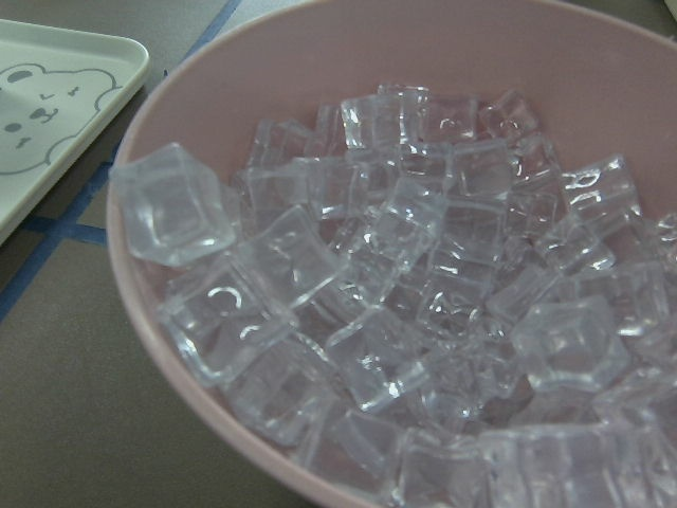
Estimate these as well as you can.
Query: Say the depth of the spot at pixel (368, 105). (in mm)
Result: 212
Query: When you look at this picture and think about how far things are from the camera, which would you say is nearer, the spot at pixel (114, 451) or the spot at pixel (450, 96)?
Result: spot at pixel (114, 451)
Query: Given the spot at pixel (44, 62) and the spot at pixel (87, 158), return the one farther from the camera.
Result: spot at pixel (44, 62)
Query: How far is the spot at pixel (337, 28) from me, looking through this camera? (in mm)
Result: 207
Query: What is the depth value of the spot at pixel (513, 115)? (in mm)
Result: 218
Query: How long would a straight line from the spot at pixel (368, 105) to the spot at pixel (114, 451) be? (in mm)
Result: 170
Query: Checking: how far is the spot at pixel (87, 158) from the spot at pixel (513, 115)? (in mm)
Result: 226
Query: Determine the distance from the spot at pixel (44, 62) to the spot at pixel (450, 96). (in mm)
Result: 278
